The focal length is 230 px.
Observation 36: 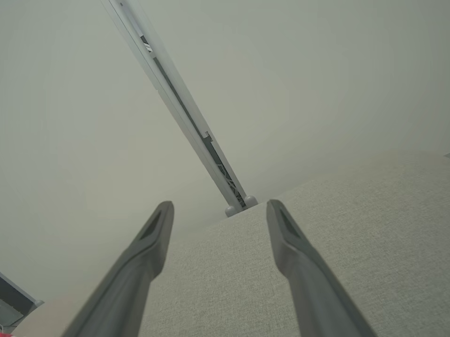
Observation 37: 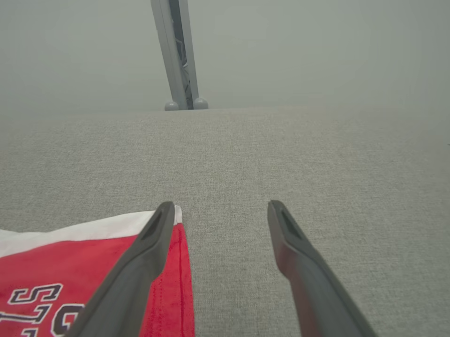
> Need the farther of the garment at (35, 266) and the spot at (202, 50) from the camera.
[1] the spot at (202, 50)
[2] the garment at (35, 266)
1
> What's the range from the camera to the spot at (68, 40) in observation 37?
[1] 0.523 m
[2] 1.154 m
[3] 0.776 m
1
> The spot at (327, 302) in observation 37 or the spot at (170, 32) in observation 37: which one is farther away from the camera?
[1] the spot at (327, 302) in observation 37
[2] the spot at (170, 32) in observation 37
2
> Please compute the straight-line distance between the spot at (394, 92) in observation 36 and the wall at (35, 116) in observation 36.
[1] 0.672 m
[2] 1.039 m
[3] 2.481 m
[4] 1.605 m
2
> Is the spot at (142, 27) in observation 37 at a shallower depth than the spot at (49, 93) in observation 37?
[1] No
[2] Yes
2
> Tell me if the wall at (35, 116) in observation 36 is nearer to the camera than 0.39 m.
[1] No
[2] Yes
1
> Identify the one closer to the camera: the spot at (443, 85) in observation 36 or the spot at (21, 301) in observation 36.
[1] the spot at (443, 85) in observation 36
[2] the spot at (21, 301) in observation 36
1
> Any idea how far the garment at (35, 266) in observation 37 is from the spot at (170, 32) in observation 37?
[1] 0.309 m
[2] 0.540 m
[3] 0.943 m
2
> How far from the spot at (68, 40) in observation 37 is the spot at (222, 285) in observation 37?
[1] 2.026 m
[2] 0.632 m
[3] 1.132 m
2
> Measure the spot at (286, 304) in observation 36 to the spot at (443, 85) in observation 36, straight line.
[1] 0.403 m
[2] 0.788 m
2
